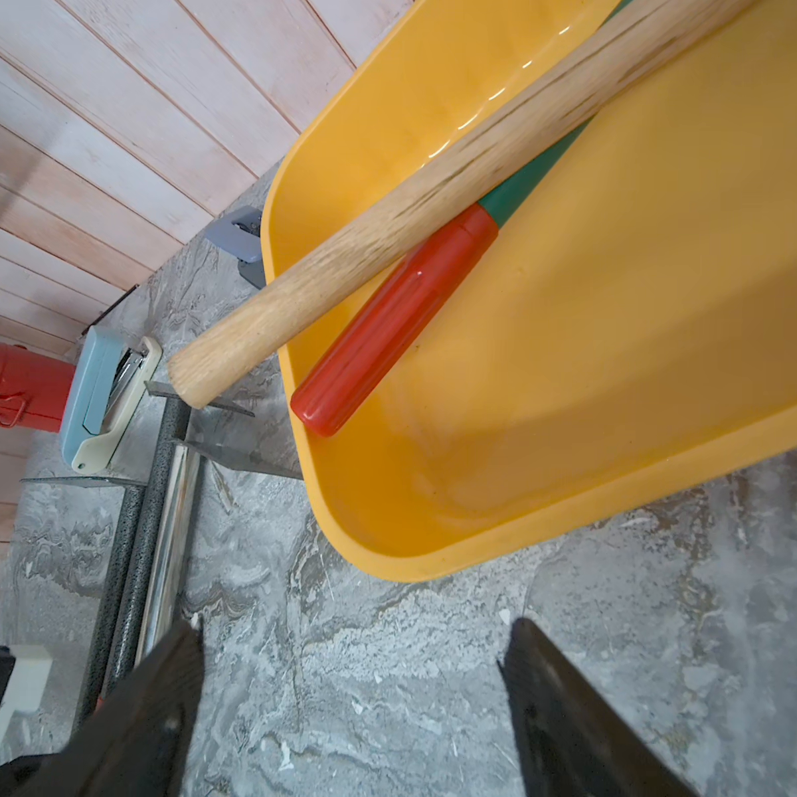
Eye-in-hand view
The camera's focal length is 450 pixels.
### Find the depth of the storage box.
170mm

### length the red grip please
111mm

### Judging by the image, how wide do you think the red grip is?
25mm

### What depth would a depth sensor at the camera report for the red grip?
187mm

